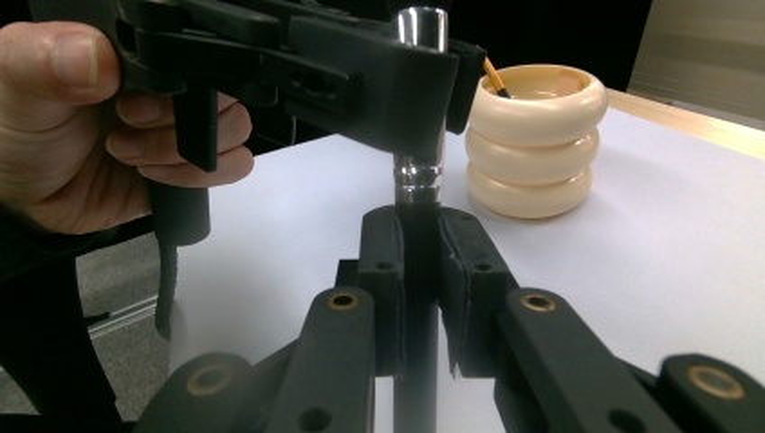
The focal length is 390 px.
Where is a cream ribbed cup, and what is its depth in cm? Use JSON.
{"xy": [533, 139], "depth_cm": 27.1}
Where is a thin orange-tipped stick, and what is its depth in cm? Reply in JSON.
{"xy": [498, 85], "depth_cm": 31.2}
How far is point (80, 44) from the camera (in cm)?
10.9
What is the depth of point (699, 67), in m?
1.250
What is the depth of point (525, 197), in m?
0.300
